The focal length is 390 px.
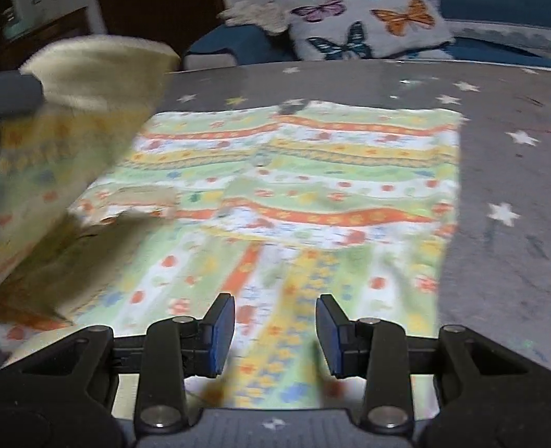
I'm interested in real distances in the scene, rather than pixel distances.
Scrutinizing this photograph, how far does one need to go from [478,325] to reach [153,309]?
0.596 ft

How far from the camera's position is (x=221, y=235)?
262mm

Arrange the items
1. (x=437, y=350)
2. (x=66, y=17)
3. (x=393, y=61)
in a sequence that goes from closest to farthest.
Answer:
(x=437, y=350), (x=393, y=61), (x=66, y=17)

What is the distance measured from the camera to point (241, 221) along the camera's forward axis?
273 mm

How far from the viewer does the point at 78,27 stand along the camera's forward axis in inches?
78.97

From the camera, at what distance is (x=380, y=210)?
0.848ft

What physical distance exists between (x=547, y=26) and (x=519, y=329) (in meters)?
1.84

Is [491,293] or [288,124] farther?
[288,124]

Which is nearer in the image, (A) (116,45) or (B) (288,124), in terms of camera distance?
(A) (116,45)

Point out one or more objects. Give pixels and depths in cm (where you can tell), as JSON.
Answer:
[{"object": "butterfly-print pillow", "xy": [368, 5], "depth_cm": 128.8}, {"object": "lifted sleeve", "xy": [65, 141]}]

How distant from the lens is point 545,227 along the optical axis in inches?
8.73

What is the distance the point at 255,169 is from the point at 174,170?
0.262 feet

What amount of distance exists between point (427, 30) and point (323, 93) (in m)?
1.14

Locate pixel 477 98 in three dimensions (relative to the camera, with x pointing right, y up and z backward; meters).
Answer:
(0.226, 0.138, -0.375)

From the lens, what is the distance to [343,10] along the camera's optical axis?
51.44 inches

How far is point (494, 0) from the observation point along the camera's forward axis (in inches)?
51.70

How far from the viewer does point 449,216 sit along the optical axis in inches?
9.23

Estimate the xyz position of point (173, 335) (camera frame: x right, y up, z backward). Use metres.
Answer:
(-0.024, -0.027, -0.088)
